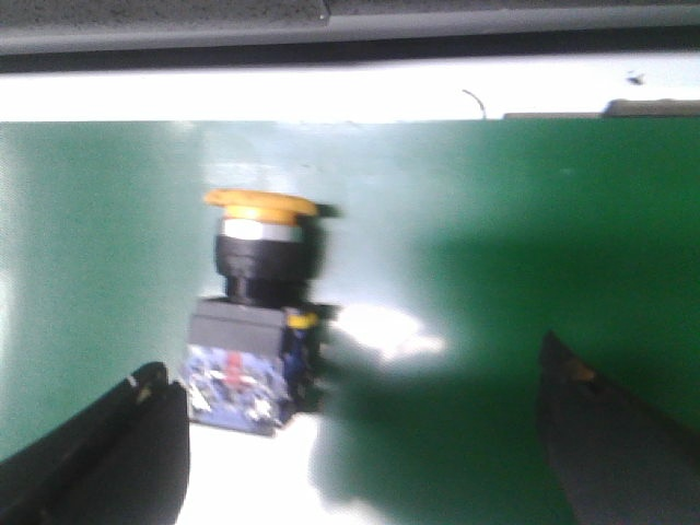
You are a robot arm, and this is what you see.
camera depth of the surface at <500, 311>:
179mm
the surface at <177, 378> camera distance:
198mm
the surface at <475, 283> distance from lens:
181mm
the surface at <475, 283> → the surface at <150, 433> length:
116mm
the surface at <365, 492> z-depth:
182mm
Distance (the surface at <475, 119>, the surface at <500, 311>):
66mm
